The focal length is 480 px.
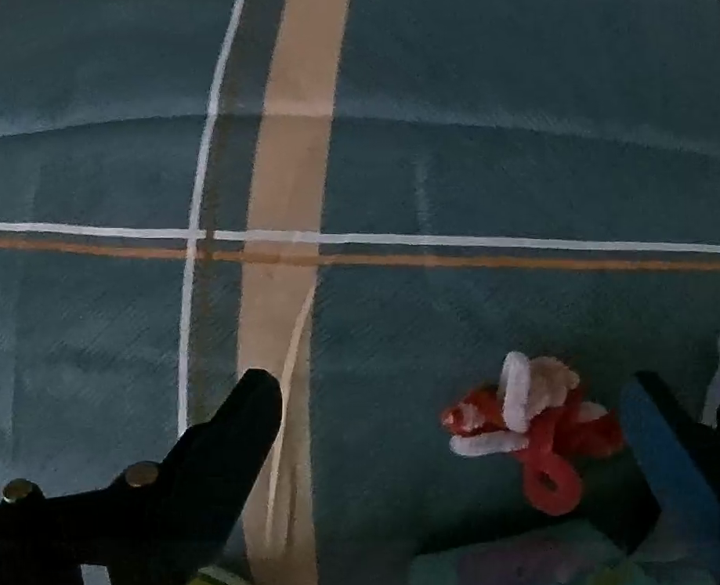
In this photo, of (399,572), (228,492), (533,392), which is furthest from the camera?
(399,572)

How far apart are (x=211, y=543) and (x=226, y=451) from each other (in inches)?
0.80

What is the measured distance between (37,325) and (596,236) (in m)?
0.217

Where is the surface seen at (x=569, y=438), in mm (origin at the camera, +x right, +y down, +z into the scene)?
(62, 46, 132)

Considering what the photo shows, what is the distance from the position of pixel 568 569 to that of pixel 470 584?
0.027 metres

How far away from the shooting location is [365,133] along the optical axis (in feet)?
0.532

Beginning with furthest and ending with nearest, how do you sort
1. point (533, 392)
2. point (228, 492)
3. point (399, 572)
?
point (399, 572) > point (533, 392) > point (228, 492)

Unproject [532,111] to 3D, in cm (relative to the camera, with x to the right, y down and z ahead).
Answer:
(6.2, -6.7, 16.0)

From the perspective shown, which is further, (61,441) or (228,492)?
(61,441)

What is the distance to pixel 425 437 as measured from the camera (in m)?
0.154

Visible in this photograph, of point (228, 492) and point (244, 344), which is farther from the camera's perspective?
point (244, 344)

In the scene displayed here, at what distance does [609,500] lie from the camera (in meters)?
0.149

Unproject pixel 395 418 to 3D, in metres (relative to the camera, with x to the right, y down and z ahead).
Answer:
(0.011, 0.042, 0.155)

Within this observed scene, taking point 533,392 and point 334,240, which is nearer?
point 533,392

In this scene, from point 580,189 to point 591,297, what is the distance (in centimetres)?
4.0

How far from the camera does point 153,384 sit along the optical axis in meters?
0.159

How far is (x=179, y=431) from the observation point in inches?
6.21

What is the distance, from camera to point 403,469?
0.506 feet

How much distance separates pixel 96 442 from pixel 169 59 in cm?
15.0

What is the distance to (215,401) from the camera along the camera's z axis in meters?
0.158

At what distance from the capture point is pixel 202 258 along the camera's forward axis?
6.36 inches

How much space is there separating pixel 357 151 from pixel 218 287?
67 mm

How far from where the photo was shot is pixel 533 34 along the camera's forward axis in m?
0.163
